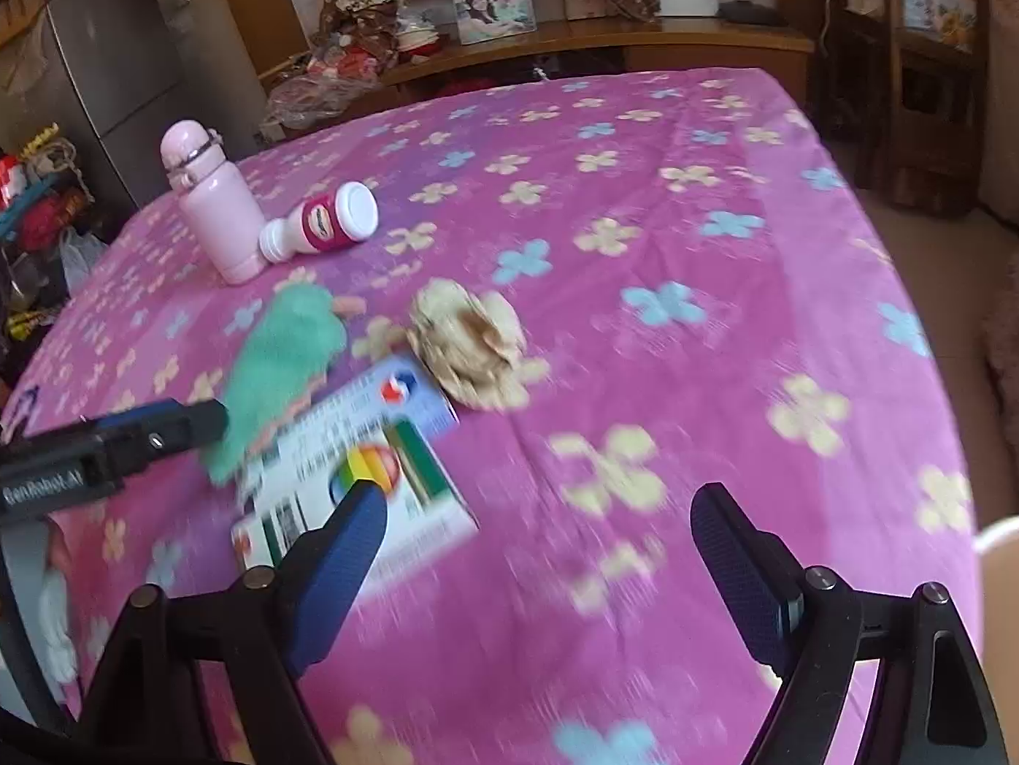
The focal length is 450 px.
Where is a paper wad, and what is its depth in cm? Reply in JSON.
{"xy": [466, 346], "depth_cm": 19.7}
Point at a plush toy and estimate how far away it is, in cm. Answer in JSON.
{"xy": [279, 372], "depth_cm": 20.4}
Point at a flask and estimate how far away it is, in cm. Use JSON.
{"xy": [214, 211], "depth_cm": 30.4}
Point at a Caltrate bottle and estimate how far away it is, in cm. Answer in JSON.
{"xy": [323, 226], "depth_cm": 31.5}
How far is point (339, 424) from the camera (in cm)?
19.9
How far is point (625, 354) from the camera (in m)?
0.216
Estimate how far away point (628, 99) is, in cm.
45.4
